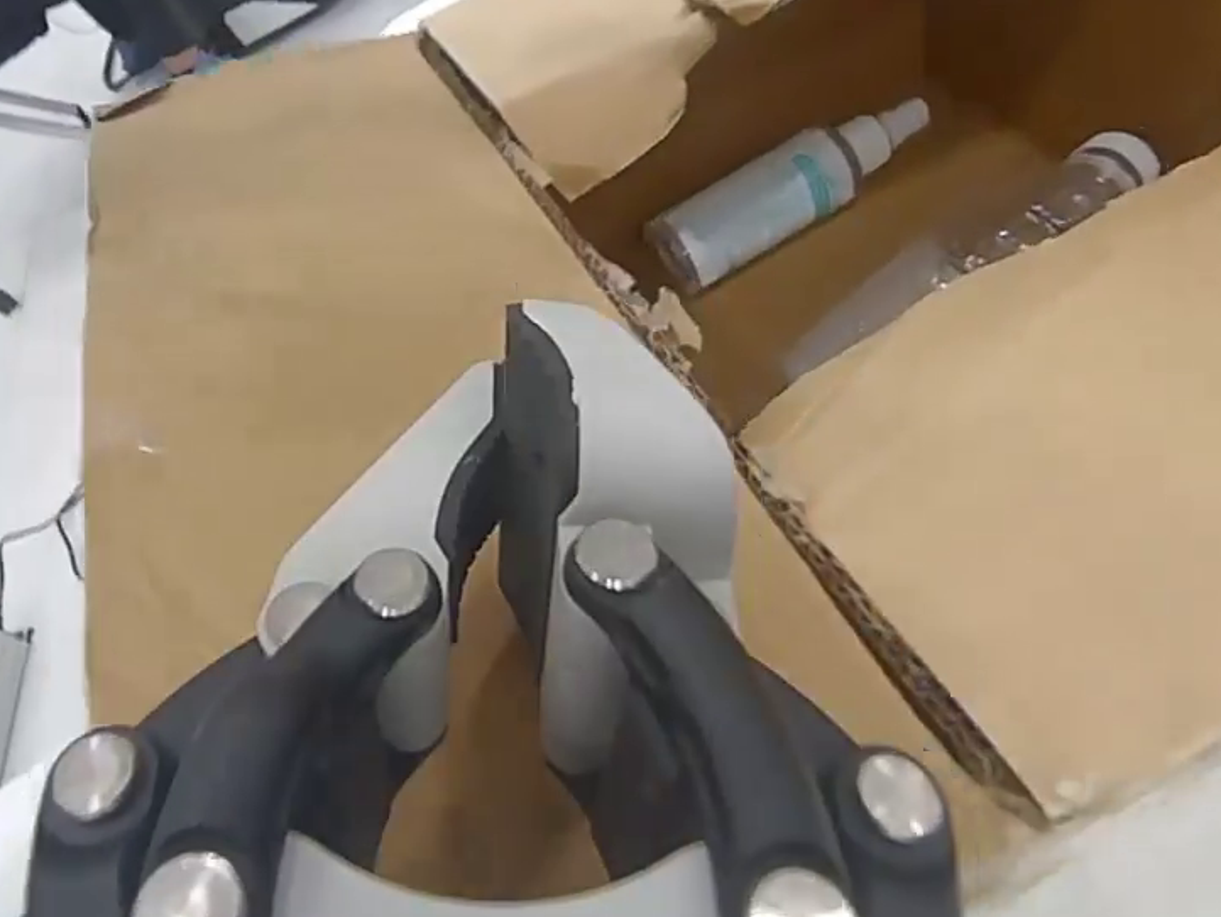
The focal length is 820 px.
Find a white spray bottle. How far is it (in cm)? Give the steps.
Position in the image: (799, 185)
Edge pixels: (663, 263), (928, 107)
Size in the image = √((928 − 663)² + (263 − 107)²) = 308 px
Physical size ≈ 14.3 cm
Distance = focal length × physical size ÷ size in the image = 820 × 14.3 ÷ 308 = 38.1 cm
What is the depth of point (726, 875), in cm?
6.3
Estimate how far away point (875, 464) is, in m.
0.161
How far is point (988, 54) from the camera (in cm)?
34.8
